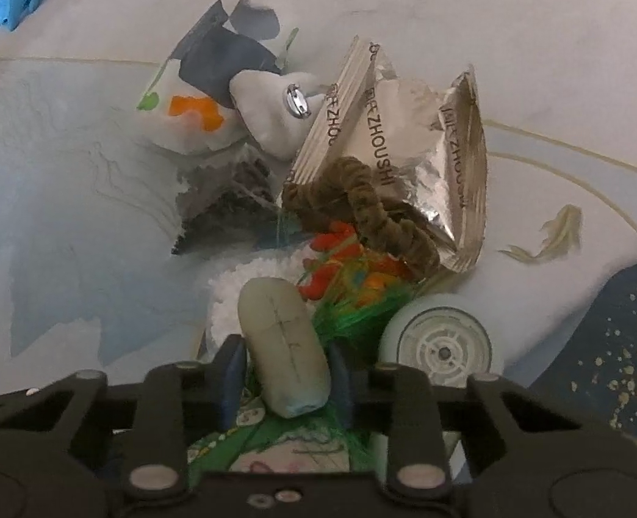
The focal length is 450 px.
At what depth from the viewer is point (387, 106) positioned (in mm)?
190

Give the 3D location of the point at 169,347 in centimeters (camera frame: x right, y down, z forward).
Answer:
(-6.9, 4.2, 20.2)

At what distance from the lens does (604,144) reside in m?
0.22

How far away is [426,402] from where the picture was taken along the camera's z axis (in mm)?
82

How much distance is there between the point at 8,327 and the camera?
0.718ft

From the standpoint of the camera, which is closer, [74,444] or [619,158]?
[74,444]

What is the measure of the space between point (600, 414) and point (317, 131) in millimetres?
188

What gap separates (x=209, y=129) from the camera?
22.3 centimetres

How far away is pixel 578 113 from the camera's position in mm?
231

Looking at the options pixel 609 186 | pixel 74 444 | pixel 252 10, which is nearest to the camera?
pixel 74 444

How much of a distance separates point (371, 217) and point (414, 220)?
3.6 centimetres

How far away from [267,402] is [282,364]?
1.4 centimetres

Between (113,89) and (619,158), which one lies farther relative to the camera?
(113,89)

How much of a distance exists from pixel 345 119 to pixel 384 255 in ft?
0.24

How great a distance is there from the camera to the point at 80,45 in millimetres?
346

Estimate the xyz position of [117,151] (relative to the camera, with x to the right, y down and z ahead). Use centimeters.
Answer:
(-12.9, -6.9, 26.8)

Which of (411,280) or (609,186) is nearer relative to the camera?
(411,280)

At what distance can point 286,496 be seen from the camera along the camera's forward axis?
5.6 cm

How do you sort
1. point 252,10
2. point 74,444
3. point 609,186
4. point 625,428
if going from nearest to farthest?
point 74,444 → point 625,428 → point 609,186 → point 252,10

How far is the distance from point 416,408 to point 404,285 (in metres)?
0.11

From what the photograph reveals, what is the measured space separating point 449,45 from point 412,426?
0.27 metres

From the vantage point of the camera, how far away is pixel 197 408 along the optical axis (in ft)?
0.29

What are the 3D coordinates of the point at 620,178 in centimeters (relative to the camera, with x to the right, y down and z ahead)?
(16.7, -4.2, 20.8)
